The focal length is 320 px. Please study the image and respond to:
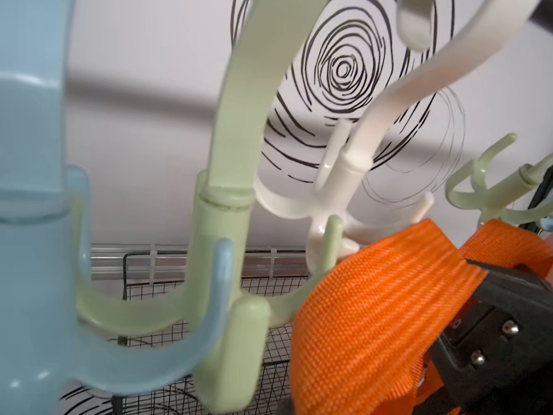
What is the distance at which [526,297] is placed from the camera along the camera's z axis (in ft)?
0.44

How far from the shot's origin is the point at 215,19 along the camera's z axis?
1.178ft

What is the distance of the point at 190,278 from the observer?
9.2 cm

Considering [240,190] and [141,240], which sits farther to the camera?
[141,240]

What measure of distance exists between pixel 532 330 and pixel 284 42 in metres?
0.15

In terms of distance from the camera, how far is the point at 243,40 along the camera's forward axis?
0.247 feet

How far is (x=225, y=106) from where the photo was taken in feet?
0.27

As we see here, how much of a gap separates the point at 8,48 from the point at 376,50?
0.44 metres

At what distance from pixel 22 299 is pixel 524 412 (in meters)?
0.18

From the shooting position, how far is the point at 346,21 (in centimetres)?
40.0

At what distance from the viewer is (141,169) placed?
397 millimetres

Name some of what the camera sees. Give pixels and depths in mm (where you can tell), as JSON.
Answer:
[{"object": "strap", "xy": [370, 306], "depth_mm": 95}, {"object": "white hook", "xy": [341, 207]}]

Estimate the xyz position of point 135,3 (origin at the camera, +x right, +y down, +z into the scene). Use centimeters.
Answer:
(-13.6, -18.5, 33.5)

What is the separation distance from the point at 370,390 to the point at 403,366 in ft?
0.05

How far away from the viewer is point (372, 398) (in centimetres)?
7.8

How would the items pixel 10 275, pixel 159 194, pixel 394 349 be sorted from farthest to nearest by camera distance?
1. pixel 159 194
2. pixel 394 349
3. pixel 10 275

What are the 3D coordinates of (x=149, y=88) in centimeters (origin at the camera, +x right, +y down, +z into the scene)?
(-13.6, -12.0, 36.7)

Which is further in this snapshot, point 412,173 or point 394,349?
point 412,173
